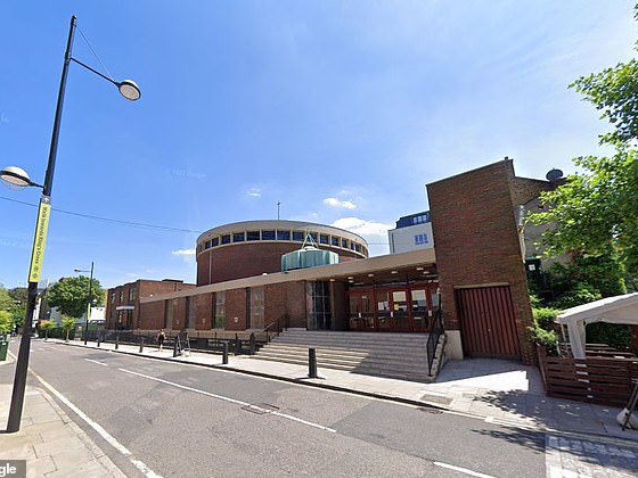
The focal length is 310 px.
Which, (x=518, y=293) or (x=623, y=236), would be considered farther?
(x=518, y=293)

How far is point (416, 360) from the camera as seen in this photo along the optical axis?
36.8ft

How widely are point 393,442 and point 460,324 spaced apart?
835cm

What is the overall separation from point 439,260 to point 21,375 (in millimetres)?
12912

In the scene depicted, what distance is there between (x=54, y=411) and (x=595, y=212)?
44.8 feet

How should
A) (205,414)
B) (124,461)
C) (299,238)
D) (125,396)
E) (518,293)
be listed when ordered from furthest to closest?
(299,238)
(518,293)
(125,396)
(205,414)
(124,461)

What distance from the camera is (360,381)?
32.5 ft

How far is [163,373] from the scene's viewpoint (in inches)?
494

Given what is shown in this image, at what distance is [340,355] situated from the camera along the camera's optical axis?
43.0 feet

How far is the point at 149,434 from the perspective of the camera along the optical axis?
5705mm

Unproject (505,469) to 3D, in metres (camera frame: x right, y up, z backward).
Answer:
(2.55, -3.17, -4.34)

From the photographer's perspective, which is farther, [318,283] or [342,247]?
[342,247]

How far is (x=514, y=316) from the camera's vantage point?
37.3ft

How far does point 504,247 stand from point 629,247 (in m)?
4.87

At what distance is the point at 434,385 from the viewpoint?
9.26m

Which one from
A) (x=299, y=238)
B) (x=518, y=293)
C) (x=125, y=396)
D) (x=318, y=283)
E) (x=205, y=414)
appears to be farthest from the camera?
(x=299, y=238)

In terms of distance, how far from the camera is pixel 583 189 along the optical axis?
8281mm

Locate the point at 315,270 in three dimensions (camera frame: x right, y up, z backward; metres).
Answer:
(-0.24, -1.77, -17.56)

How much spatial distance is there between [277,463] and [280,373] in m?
7.36

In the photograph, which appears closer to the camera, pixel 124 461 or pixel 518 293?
pixel 124 461

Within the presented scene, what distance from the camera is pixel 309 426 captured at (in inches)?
241

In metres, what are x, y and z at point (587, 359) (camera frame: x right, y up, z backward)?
(6.41, -2.88, -7.60)

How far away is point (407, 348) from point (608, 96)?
31.6ft
